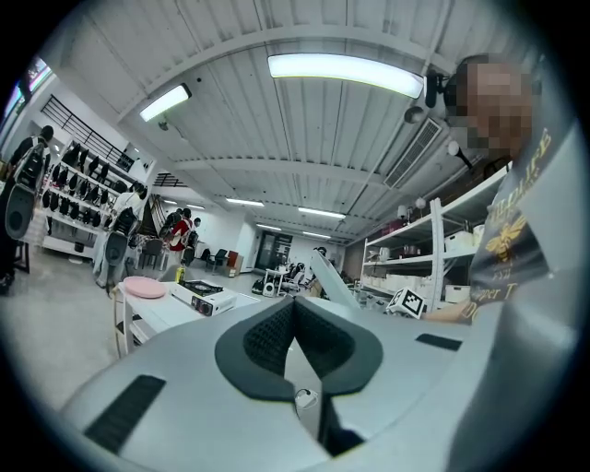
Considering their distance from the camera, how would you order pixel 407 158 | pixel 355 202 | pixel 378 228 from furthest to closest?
pixel 378 228 > pixel 355 202 > pixel 407 158

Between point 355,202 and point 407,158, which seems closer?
point 407,158

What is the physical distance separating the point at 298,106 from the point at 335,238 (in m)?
4.724

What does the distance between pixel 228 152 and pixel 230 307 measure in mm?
2923

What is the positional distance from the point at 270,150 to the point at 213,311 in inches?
101.21

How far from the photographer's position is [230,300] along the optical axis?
797 millimetres

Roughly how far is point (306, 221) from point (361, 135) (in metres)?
4.094

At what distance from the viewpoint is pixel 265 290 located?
13.089 feet

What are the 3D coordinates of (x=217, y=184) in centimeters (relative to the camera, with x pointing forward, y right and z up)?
(403.4, -252.0, 161.0)

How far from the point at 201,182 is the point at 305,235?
4.391m

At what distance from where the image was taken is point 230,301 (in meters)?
0.800

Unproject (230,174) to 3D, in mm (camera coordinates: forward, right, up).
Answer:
(3339, -1722, 1590)

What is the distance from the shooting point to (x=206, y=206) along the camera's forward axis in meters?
5.757

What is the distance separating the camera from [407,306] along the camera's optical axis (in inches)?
9.25

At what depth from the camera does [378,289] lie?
1.994 m

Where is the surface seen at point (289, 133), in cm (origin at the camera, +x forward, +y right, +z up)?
(185.1, -8.8, 154.9)

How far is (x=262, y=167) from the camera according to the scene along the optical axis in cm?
252.4

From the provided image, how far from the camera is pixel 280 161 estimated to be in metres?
2.475

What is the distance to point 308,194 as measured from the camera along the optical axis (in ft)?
11.624

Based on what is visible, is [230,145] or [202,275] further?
[202,275]

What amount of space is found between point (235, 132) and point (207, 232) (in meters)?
4.908

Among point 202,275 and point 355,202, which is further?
point 202,275

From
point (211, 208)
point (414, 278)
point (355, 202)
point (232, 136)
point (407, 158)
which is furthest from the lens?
point (211, 208)
